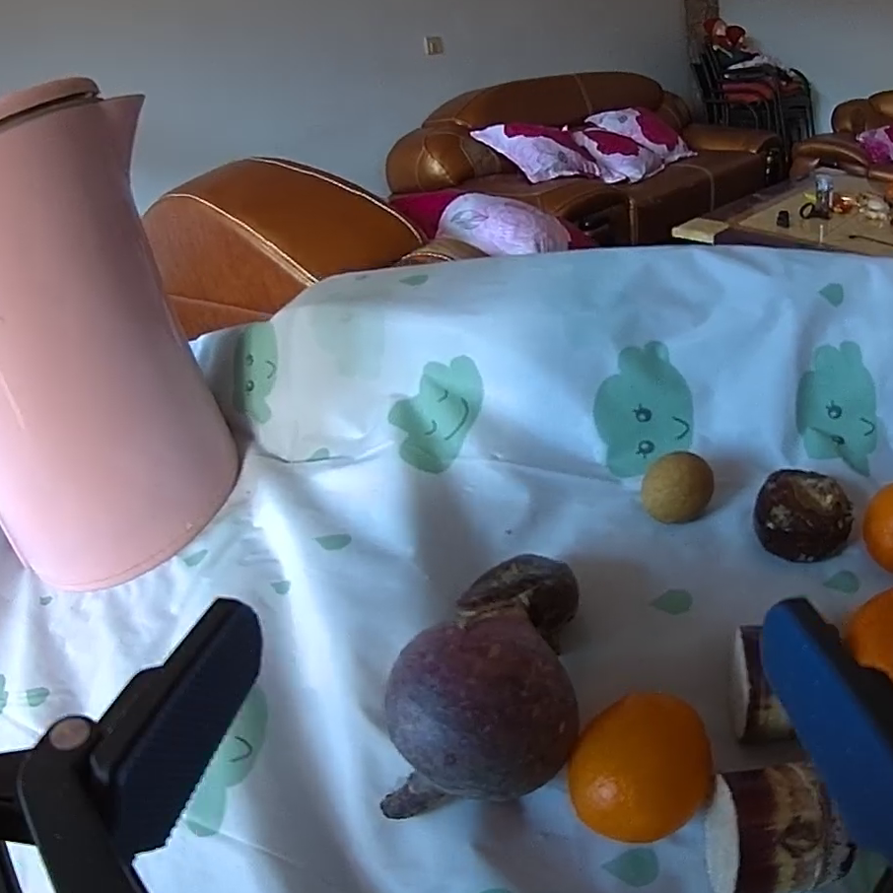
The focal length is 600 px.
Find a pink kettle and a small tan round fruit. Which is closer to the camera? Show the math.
Pink kettle: pixel (43, 349), depth ≈ 18.7 cm
Small tan round fruit: pixel (678, 486), depth ≈ 21.6 cm
Depths: 18.7 < 21.6
Answer: pink kettle
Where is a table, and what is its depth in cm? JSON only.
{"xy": [526, 369], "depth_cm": 27.3}
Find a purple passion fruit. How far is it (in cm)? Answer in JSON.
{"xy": [482, 709], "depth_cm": 12.3}
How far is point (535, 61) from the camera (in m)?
2.82
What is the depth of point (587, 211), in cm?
201.6
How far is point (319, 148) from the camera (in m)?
2.20
